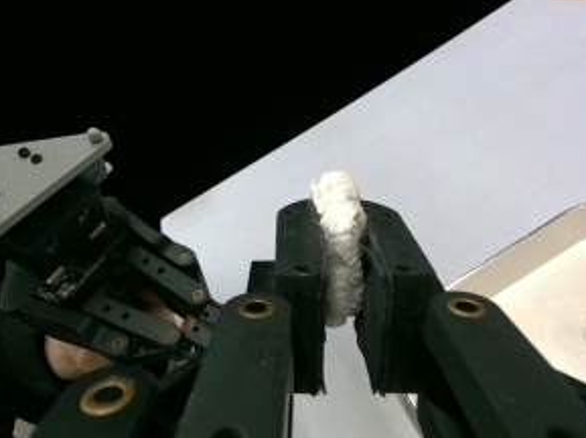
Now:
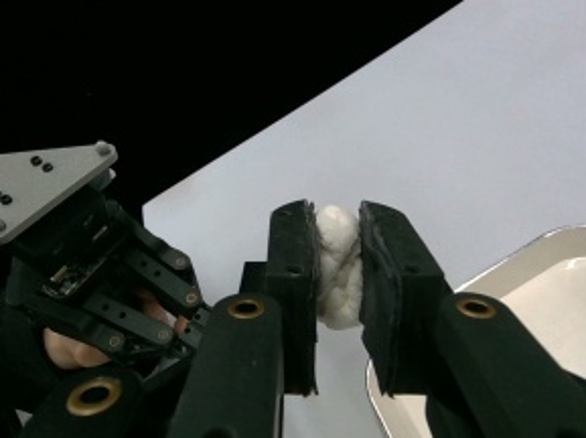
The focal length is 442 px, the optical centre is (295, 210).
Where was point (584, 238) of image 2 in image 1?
out of view
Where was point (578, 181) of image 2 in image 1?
out of view
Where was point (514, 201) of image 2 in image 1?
[532, 191]
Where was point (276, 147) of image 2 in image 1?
[293, 160]
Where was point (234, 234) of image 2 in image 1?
[251, 239]
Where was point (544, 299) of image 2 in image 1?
[568, 276]
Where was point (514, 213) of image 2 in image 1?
[532, 202]
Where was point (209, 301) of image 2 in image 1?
[219, 300]
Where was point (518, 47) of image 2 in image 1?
[528, 59]
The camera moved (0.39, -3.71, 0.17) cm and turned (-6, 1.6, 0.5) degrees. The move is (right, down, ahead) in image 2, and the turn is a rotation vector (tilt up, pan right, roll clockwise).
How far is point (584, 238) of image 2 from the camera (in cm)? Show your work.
Match in image 1: out of view, so can't triangulate
Depth by eye ~ 22.5 cm
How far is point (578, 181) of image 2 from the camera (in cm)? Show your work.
Match in image 1: out of view, so can't triangulate
Depth by eye ~ 26.7 cm
